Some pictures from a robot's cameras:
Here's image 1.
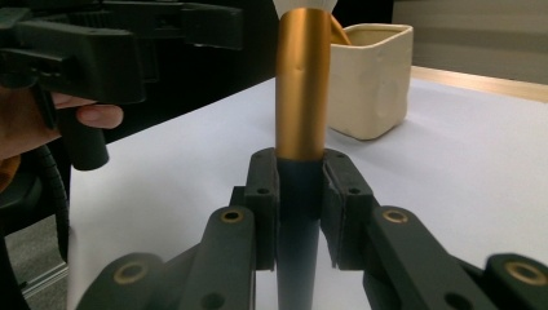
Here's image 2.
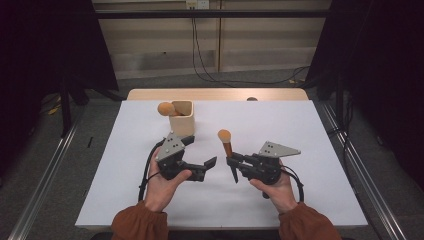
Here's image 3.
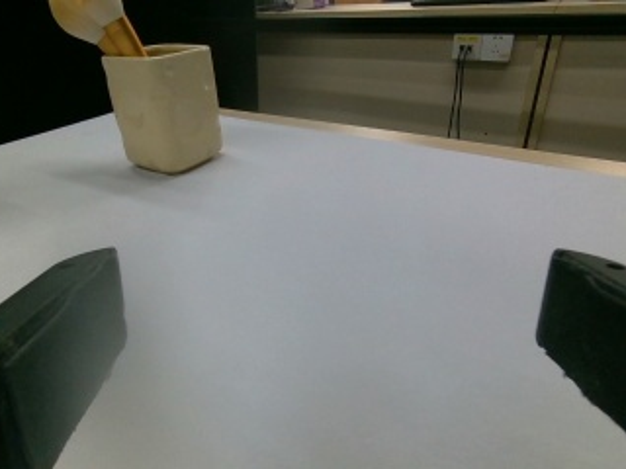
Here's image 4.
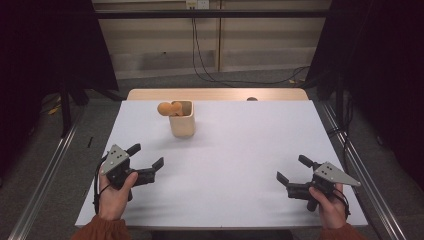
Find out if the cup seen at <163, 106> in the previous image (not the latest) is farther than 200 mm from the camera Yes
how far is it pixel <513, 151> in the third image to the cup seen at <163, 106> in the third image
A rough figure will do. My estimate is 375 mm.
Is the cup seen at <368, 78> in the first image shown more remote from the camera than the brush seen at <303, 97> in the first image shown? Yes
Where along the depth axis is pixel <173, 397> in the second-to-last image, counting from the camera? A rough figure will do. Approximately 183 mm.
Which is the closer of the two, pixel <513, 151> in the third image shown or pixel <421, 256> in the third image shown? It looks like pixel <421, 256> in the third image shown is nearer.
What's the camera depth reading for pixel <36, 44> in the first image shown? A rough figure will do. 97 mm from the camera.
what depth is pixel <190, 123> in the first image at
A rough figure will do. The depth is 461 mm.
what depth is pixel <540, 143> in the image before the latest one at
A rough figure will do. Around 1410 mm.
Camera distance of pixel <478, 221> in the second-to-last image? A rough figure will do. Roughly 309 mm.
